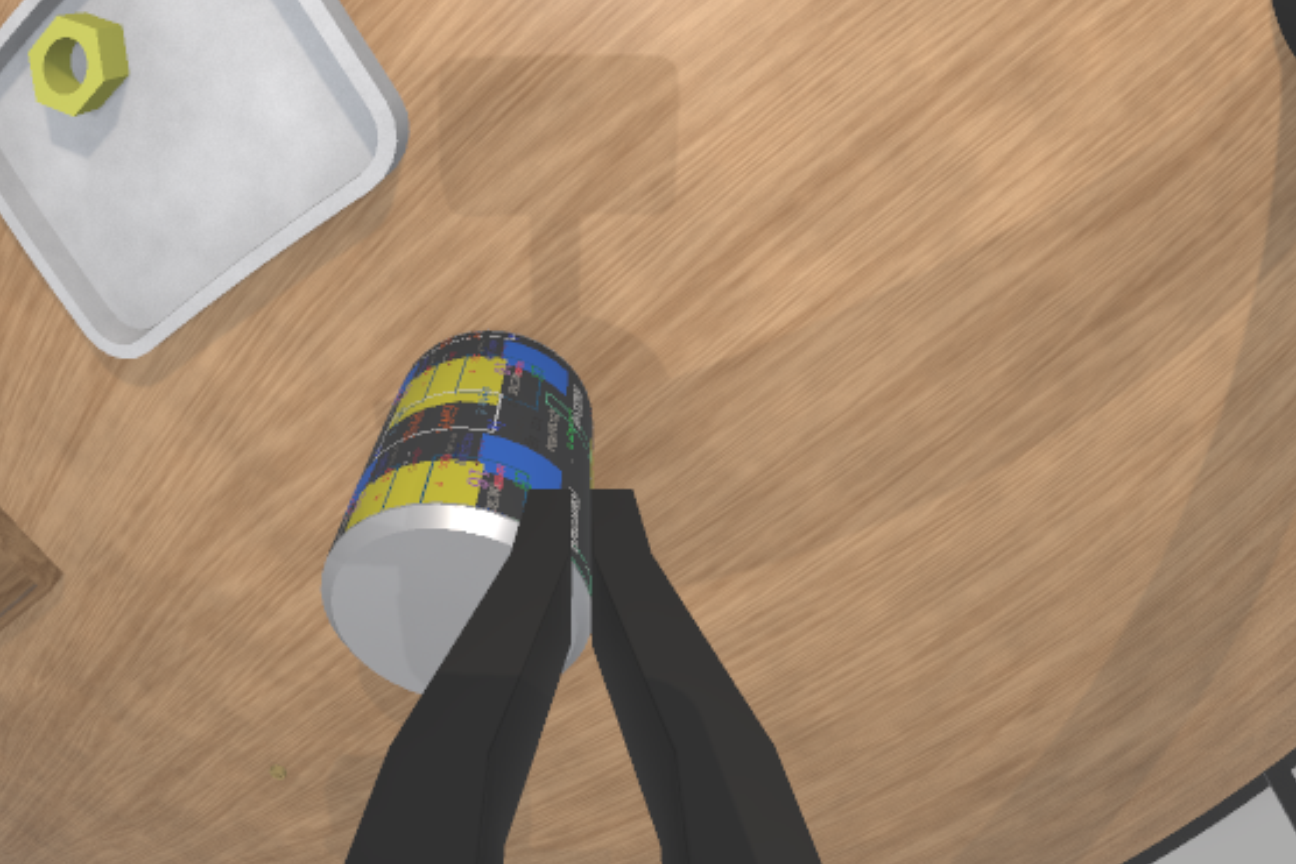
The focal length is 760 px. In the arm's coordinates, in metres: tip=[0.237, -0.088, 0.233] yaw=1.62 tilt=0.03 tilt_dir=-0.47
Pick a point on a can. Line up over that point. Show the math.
Can: pixel (458, 499)
Going straight down, the gripper lands at: (586, 285)
Gap right in the picture ≈ -0.030 m
Gap up in the picture ≈ -0.016 m
Picture right, in the arm's axes = (cos(yaw), sin(yaw)) = (cos(1.62), sin(1.62)) = (-0.049, 0.999)
Picture up, in the arm's axes = (-sin(yaw), cos(yaw)) = (-0.999, -0.049)
Move = gap right × picture right + gap up × picture up = -0.030 × (-0.049, 0.999) + (-0.016) × (-0.999, -0.049) = (0.017, -0.029) m
Target = tip + move = (0.237, -0.088) + (0.017, -0.029) = (0.254, -0.117) m
Distance to move = √(0.017² + (-0.029)²) = 0.034 m
Already lined up (within 0.02 m)? 0.034 ≥ 0.02, so no
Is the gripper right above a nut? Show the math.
Nut: pixel (59, 66)
Going straight down, the gripper lands at: (586, 285)
Gap right in the picture ≈ -0.186 m
Gap up in the picture ≈ 0.097 m
Picture right, in the arm's axes = (cos(yaw), sin(yaw)) = (cos(1.62), sin(1.62)) = (-0.049, 0.999)
Picture up, in the arm's axes = (-sin(yaw), cos(yaw)) = (-0.999, -0.049)
Move = gap right × picture right + gap up × picture up = -0.186 × (-0.049, 0.999) + 0.097 × (-0.999, -0.049) = (-0.088, -0.191) m
Target = tip + move = (0.237, -0.088) + (-0.088, -0.191) = (0.149, -0.279) m
Distance to move = √((-0.088)² + (-0.191)²) = 0.210 m
Lined up (within 0.02 m)? 0.210 ≥ 0.02, so no
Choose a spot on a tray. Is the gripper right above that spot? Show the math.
Tray: pixel (185, 112)
Going straight down, the gripper lands at: (586, 285)
Gap right in the picture ≈ -0.139 m
Gap up in the picture ≈ 0.070 m
Picture right, in the arm's axes = (cos(yaw), sin(yaw)) = (cos(1.62), sin(1.62)) = (-0.049, 0.999)
Picture up, in the arm's axes = (-sin(yaw), cos(yaw)) = (-0.999, -0.049)
Move = gap right × picture right + gap up × picture up = -0.139 × (-0.049, 0.999) + 0.070 × (-0.999, -0.049) = (-0.063, -0.142) m
Target = tip + move = (0.237, -0.088) + (-0.063, -0.142) = (0.174, -0.230) m
Distance to move = √((-0.063)² + (-0.142)²) = 0.155 m
Lined up (within 0.02 m)? 0.155 ≥ 0.02, so no
